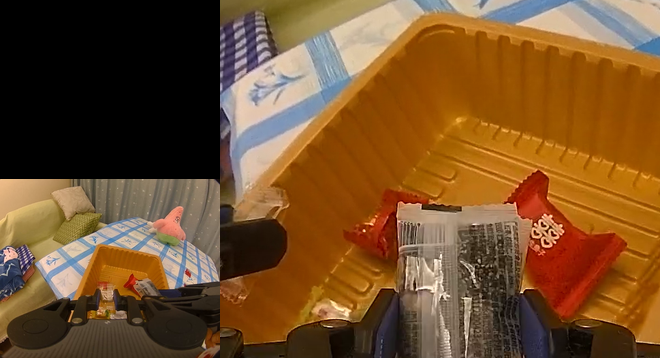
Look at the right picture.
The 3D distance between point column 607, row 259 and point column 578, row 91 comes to 10 centimeters.
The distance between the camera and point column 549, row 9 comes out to 41 centimeters.
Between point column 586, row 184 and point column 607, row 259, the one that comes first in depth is point column 607, row 259.
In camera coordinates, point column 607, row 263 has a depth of 23 centimeters.
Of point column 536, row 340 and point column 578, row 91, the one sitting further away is point column 578, row 91.
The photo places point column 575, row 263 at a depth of 23 centimeters.
